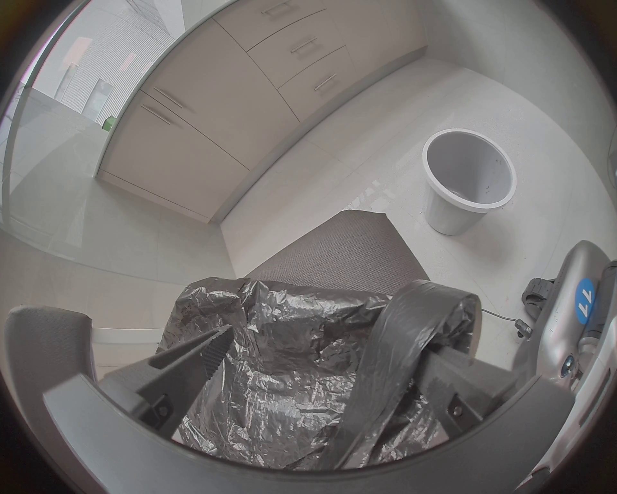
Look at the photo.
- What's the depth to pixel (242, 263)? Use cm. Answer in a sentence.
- The range from the camera to pixel (242, 263) is 83.0 cm.
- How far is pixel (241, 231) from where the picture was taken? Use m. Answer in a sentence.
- The estimated depth of pixel (241, 231) from the camera is 0.904 m.
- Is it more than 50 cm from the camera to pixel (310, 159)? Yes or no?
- yes
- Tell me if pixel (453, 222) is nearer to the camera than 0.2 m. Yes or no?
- no
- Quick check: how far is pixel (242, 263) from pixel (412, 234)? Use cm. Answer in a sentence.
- Measured point to point, pixel (242, 263) and pixel (412, 234) are 77.7 cm apart.
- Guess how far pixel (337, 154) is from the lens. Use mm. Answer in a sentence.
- Pixel (337, 154) has a depth from the camera of 735 mm.
